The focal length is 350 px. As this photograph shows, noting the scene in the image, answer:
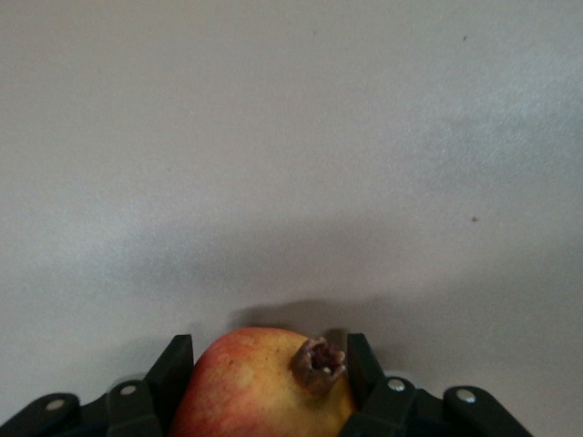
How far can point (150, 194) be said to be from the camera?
17.6 cm

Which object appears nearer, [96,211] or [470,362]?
[470,362]

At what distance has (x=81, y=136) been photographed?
0.182 metres

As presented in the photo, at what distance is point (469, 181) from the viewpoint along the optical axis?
0.150 metres

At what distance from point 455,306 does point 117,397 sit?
0.440 ft

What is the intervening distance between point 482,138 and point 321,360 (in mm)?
112

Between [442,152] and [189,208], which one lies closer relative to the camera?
[442,152]

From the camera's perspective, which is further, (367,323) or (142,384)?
(367,323)

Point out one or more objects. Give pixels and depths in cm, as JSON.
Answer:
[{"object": "pomegranate", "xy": [241, 387], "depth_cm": 11.2}]

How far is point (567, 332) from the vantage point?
0.478 ft

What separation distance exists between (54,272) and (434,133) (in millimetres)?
204

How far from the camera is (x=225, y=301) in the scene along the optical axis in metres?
0.171

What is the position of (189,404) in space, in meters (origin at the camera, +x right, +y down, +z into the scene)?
(-0.034, 0.060, 0.113)

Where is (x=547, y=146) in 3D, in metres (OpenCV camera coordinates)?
(0.105, -0.031, 0.144)

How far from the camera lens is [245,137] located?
167 mm

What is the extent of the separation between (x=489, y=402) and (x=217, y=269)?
0.396 ft

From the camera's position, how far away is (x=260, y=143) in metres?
0.165

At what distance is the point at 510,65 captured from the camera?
14.6 cm
